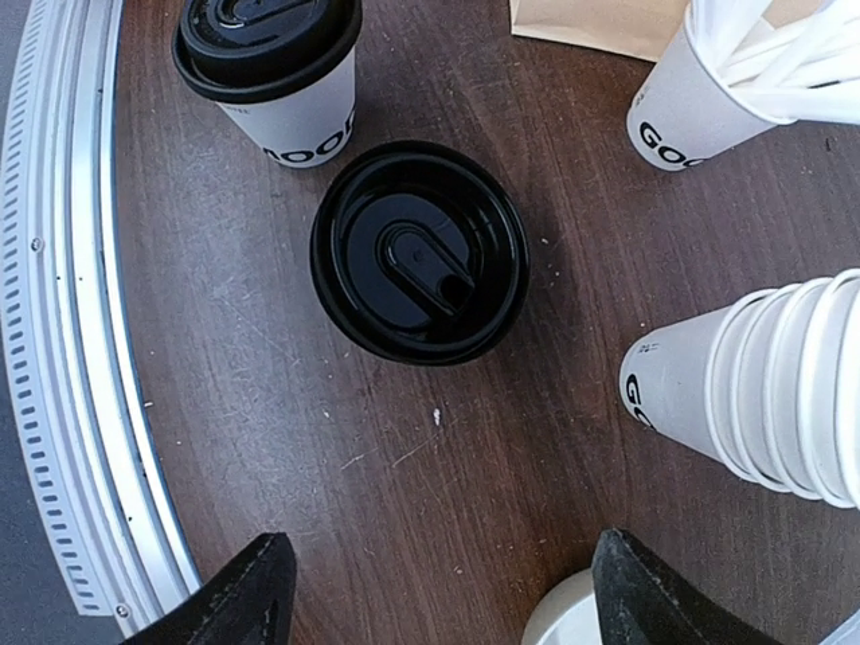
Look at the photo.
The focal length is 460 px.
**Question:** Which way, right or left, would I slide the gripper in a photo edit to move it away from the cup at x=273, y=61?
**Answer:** right

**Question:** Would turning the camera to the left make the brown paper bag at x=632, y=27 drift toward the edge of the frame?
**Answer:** yes

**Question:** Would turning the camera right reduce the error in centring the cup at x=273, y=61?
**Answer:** no

